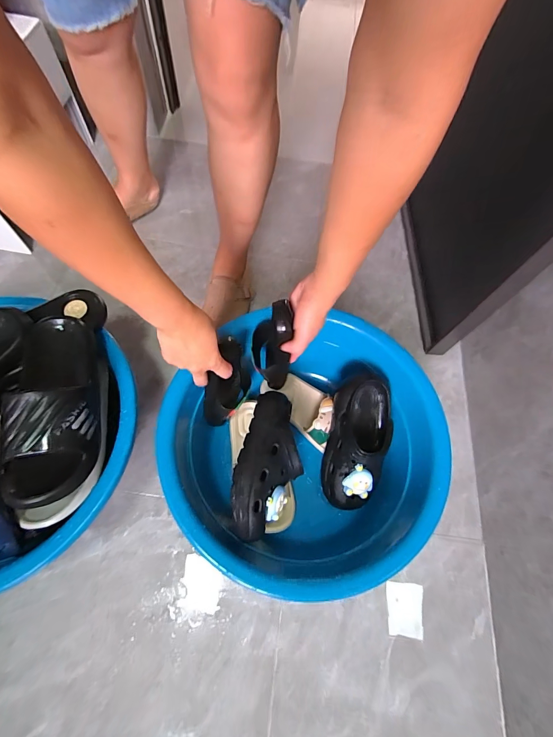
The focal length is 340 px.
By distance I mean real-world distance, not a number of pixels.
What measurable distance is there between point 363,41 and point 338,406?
498 mm

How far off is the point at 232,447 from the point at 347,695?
0.430 m

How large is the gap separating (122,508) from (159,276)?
1.553ft

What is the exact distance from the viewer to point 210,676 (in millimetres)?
547

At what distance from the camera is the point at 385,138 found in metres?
0.273

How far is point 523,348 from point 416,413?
23.3cm

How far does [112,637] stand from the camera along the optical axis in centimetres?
55.7

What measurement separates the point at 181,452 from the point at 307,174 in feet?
2.775

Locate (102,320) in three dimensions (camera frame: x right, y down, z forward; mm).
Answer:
(-298, -83, 588)

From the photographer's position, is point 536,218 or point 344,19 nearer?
point 536,218

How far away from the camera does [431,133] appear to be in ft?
0.859

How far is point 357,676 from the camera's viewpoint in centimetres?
55.2

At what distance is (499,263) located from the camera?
598 millimetres

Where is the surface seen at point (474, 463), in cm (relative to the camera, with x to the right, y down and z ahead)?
(40.6, 19.4, 70.4)

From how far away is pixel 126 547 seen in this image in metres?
0.606

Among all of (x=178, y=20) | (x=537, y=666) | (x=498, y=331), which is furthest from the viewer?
(x=178, y=20)

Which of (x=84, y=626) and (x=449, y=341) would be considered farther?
(x=449, y=341)

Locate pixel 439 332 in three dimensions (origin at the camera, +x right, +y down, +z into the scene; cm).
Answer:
(35.9, -7.9, 75.9)

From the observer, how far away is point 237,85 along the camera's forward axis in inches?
16.17

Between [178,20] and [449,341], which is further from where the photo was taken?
[178,20]

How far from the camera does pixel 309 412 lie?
70.2cm

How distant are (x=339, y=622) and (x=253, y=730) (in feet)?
0.644

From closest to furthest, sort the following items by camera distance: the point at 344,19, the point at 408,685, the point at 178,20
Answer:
the point at 408,685 < the point at 344,19 < the point at 178,20
